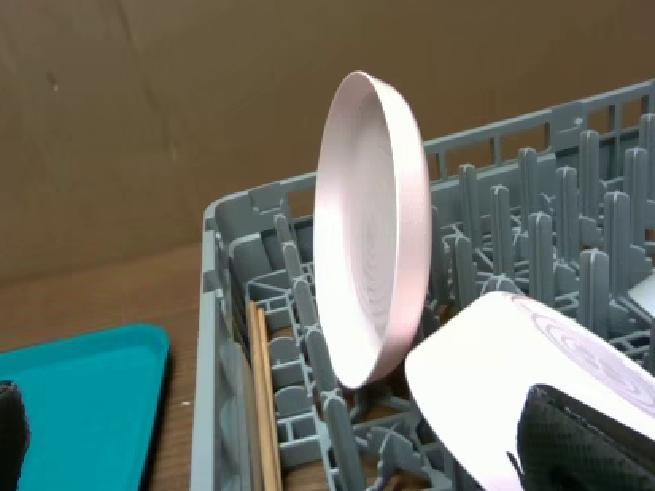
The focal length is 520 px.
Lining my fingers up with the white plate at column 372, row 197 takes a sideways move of 5.9 centimetres right.
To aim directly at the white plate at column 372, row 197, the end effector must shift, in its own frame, down.
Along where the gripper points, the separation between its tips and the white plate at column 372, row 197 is 21.3 centimetres.
